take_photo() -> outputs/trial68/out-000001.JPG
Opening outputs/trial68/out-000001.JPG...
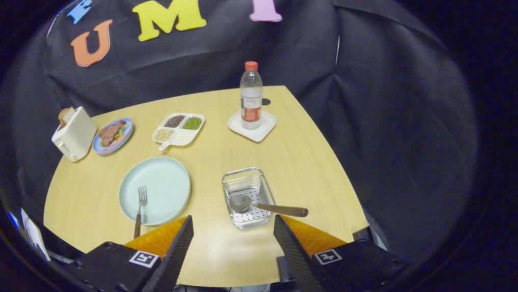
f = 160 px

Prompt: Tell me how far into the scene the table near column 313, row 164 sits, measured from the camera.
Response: ~42.0 centimeters.

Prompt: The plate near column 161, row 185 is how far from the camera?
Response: ~34.7 centimeters.

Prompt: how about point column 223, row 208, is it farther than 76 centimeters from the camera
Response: No.

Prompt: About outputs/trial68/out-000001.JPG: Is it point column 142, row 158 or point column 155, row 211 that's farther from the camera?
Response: Point column 142, row 158.

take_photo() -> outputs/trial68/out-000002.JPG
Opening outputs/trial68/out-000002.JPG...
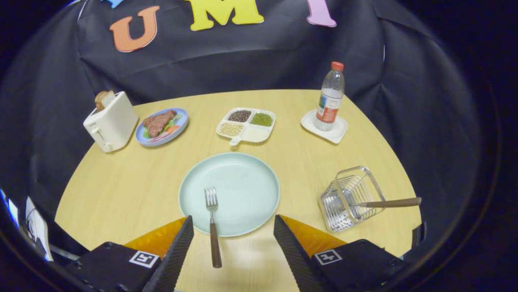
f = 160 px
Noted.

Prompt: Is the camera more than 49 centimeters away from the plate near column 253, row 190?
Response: No.

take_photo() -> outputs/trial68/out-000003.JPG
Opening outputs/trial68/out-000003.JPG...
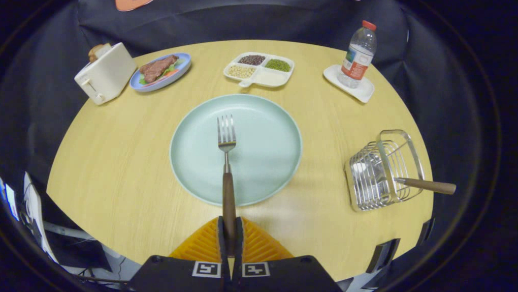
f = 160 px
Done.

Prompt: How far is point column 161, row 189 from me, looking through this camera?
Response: ~21.5 centimeters.

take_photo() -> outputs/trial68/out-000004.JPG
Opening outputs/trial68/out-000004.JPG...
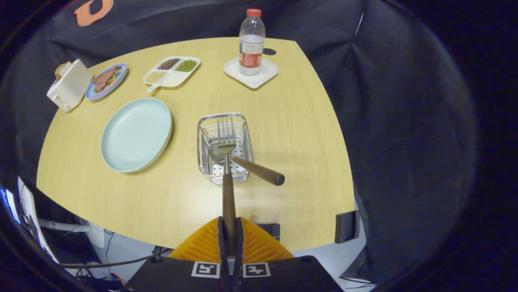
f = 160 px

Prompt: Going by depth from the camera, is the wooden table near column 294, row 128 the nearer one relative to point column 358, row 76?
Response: Yes.

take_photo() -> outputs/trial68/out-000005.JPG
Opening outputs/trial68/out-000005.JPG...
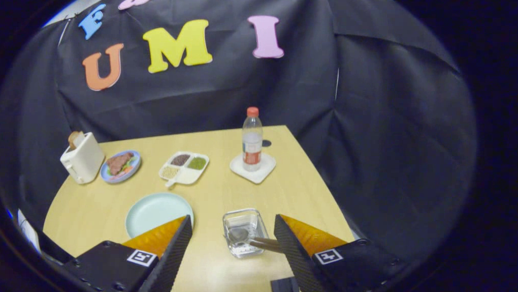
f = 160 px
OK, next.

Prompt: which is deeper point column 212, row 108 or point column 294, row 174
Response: Point column 212, row 108.

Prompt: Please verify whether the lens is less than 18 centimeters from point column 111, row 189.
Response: No.

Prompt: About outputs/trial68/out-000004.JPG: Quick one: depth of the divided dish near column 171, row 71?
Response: ~39.7 centimeters.

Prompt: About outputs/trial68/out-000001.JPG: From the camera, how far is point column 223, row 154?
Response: ~43.9 centimeters.

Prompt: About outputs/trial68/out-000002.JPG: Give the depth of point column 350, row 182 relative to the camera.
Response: ~28.3 centimeters.

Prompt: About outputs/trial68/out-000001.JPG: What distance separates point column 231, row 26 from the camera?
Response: ~55.5 centimeters.

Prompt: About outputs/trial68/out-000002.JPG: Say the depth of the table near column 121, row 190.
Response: ~30.0 centimeters.

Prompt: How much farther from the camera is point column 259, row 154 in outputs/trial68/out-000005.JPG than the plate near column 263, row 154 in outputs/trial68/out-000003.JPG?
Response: 24.5 centimeters.

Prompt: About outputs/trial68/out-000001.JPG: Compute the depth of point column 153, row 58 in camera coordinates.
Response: ~55.3 centimeters.

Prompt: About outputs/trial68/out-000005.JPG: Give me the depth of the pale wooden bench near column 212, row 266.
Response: ~24.6 centimeters.

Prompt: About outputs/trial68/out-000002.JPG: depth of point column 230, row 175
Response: ~35.8 centimeters.

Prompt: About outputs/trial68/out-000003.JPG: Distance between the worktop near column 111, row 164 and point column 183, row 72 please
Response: ~31.6 centimeters.

